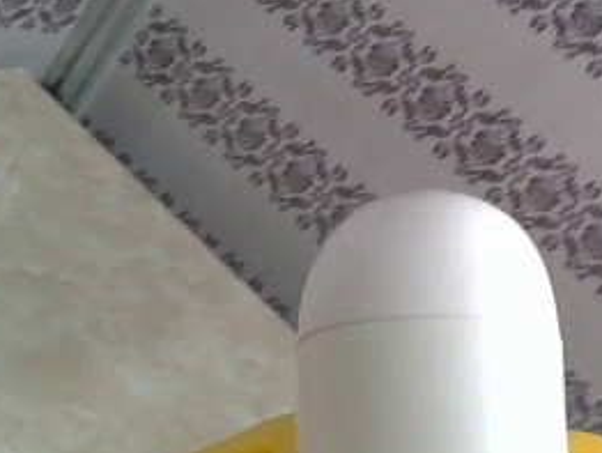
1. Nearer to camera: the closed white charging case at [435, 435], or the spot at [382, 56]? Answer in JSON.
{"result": "closed white charging case at [435, 435]"}
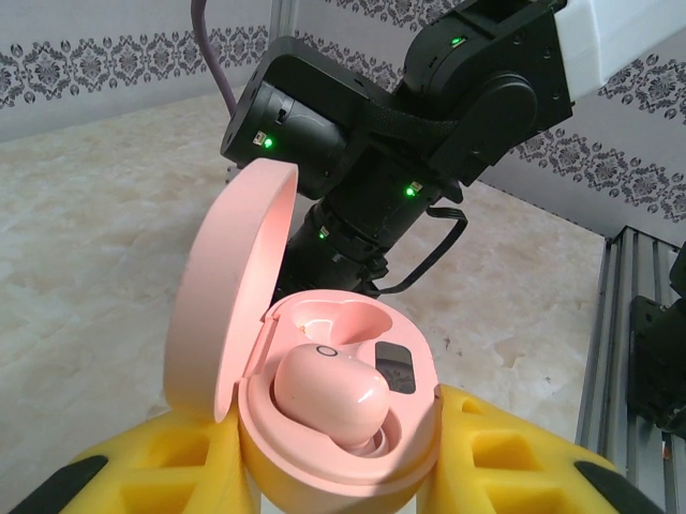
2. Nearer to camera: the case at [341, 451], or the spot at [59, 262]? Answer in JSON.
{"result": "case at [341, 451]"}
